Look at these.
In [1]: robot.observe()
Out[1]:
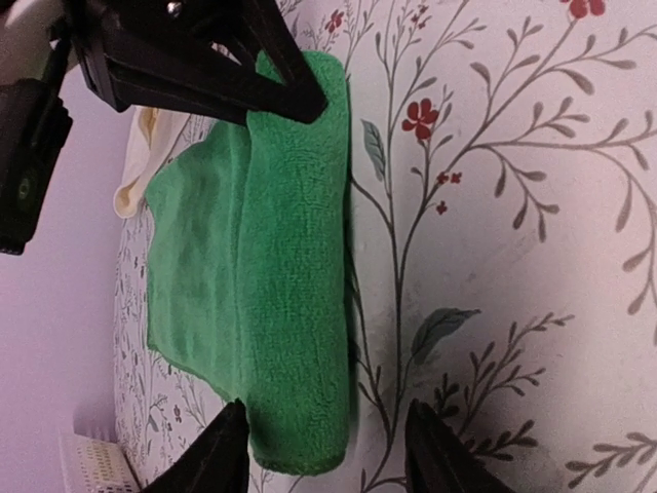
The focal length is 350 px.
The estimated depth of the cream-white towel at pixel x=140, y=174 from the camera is 38.9 cm.
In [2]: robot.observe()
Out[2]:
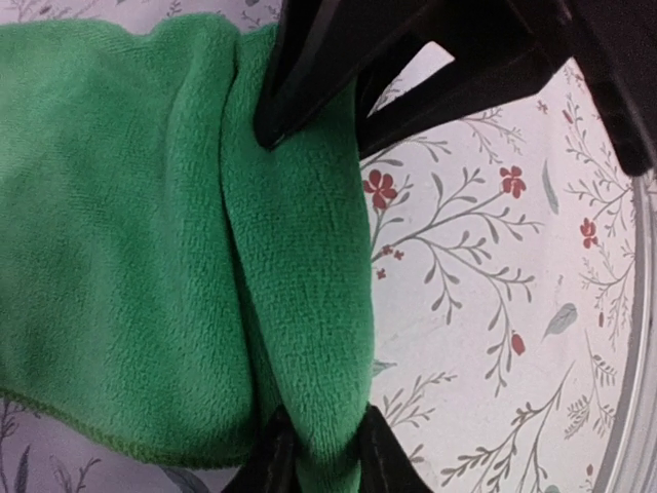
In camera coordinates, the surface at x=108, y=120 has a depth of 10.5 cm.
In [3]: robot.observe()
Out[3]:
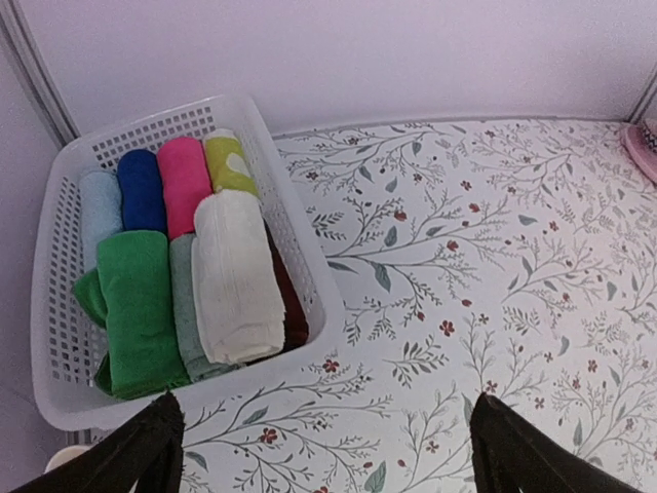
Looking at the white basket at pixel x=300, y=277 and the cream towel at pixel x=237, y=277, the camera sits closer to the cream towel.
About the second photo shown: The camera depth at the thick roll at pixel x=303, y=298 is 8.4 cm.
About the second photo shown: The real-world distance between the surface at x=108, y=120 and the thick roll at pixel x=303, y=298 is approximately 9.5 cm.
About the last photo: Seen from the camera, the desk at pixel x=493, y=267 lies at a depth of 38.7 cm.
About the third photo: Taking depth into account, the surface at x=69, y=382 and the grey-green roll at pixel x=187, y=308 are 13.3 cm apart.
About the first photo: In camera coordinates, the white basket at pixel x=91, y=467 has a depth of 33.1 cm.
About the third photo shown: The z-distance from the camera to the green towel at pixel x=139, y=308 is 26.8 cm.
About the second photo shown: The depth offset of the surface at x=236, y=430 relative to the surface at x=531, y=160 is -7.3 cm.
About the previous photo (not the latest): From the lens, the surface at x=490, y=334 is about 13.2 cm away.
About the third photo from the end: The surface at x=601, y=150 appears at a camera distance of 7.0 cm.
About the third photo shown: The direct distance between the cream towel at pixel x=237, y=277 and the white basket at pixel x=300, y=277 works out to 6.5 cm.
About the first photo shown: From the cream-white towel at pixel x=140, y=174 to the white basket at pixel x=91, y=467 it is 40.3 cm.
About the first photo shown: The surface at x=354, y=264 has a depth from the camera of 12.9 cm.
